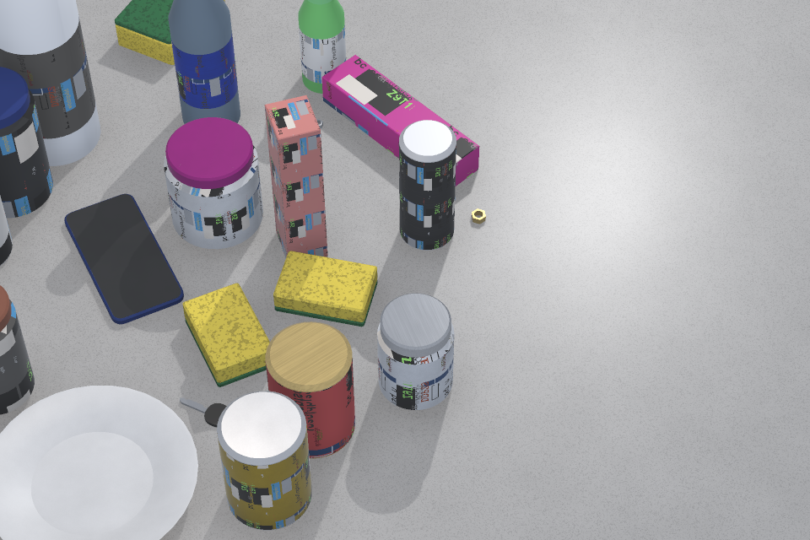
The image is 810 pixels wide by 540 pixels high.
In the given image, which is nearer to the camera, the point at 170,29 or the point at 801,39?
the point at 170,29

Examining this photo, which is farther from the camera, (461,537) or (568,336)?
(568,336)

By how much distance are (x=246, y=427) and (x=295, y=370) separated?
2.71 inches

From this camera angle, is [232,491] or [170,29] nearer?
[232,491]

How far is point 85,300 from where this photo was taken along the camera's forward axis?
1709 millimetres

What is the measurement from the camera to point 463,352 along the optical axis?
5.477 ft

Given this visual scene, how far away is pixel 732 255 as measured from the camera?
5.714ft

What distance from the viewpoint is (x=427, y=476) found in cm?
158.4

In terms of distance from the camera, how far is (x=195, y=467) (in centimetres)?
156.8

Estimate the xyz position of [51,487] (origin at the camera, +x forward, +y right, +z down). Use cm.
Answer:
(157.4, -30.9, 18.9)

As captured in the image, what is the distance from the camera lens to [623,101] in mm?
1872

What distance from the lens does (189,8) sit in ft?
5.647

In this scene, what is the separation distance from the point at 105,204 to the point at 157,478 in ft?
1.067

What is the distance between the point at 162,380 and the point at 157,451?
8.3 centimetres

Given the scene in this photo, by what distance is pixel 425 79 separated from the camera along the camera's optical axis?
1.893 metres

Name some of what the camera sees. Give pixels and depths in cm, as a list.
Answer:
- key (207, 412): 162.4 cm
- sponge (326, 288): 168.5 cm

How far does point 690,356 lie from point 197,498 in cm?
46.9

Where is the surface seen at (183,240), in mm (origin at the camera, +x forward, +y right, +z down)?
(1755, -215, -28)
